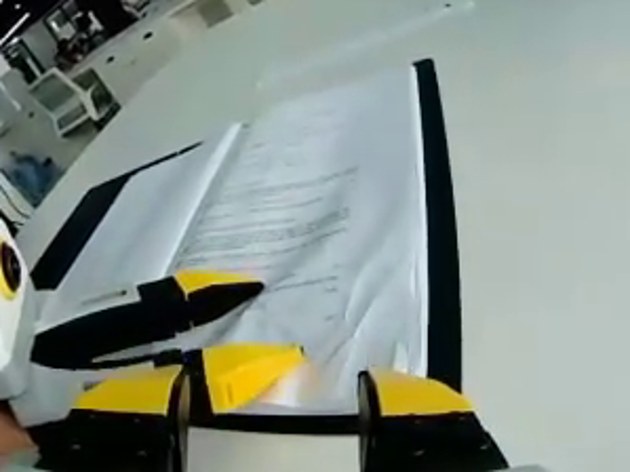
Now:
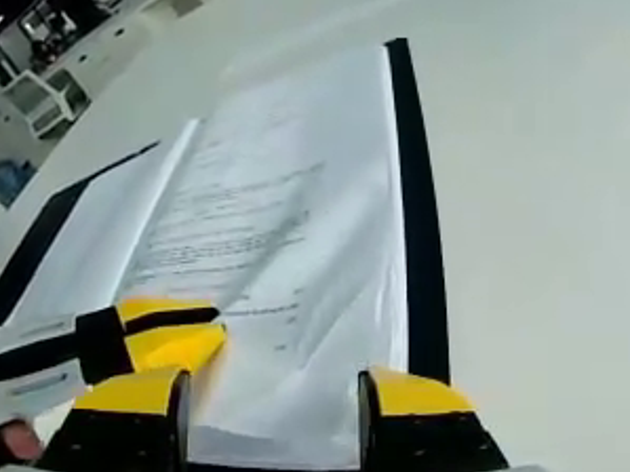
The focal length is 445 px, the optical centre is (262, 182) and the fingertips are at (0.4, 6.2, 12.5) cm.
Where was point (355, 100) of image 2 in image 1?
[386, 114]
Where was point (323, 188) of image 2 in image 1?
[359, 189]
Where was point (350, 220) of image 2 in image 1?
[382, 217]
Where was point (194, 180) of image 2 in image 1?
[240, 177]
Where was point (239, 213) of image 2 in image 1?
[282, 207]
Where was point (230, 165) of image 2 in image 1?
[272, 166]
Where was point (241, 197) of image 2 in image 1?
[283, 193]
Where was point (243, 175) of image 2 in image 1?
[284, 175]
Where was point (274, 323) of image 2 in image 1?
[319, 294]
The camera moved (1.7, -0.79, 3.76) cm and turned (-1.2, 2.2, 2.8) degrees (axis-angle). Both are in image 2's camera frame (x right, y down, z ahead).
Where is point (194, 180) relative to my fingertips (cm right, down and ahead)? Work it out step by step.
In image 1: (240, 177)
Lens distortion: small
Corrected for the turn = (240, 177) rotated by (1.2, -2.2, -2.8) degrees = (222, 169)
Disparity in x = 222 - 194 = 28 px
Pixels from centre = 222 - 262 = -40 px
Depth = (focal length * move right - pixels from centre * move ahead) / disparity = (445 * 1.7 - (-40) * 3.76) / 28 = (756.5 - (-150.4)) / 28 = 906.9 / 28 = 32.4 cm
Right of the camera = (x - centre x) * depth / focal length = (194 - 262) * 32.4 / 445 = -5.0 cm
Down from the camera = (y - centre y) * depth / focal length = (180 - 182) * 32.4 / 445 = -0.1 cm
From the fingertips = (right, down, depth) - fingertips = (-5.0, -0.1, 32.4) - (0.4, 6.2, 12.5) = (-5.4, -6.3, 19.9) cm
Would closing now pinch that exact spot? no
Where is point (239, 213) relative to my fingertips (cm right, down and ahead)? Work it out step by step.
In image 1: (282, 207)
Lens distortion: small
Corrected for the turn = (282, 207) rotated by (1.2, -2.2, -2.8) degrees = (266, 197)
Disparity in x = 266 - 239 = 27 px
Pixels from centre = 266 - 262 = 4 px
Depth = (focal length * move right - pixels from centre * move ahead) / disparity = (445 * 1.7 - 4 * 3.76) / 27 = (756.5 - 15.04) / 27 = 741.46 / 27 = 27.5 cm
Right of the camera = (x - centre x) * depth / focal length = (239 - 262) * 27.5 / 445 = -1.4 cm
Down from the camera = (y - centre y) * depth / focal length = (213 - 182) * 27.5 / 445 = 1.9 cm
From the fingertips = (right, down, depth) - fingertips = (-1.4, 1.9, 27.5) - (0.4, 6.2, 12.5) = (-1.8, -4.3, 15.0) cm
Would closing now pinch that exact spot? no
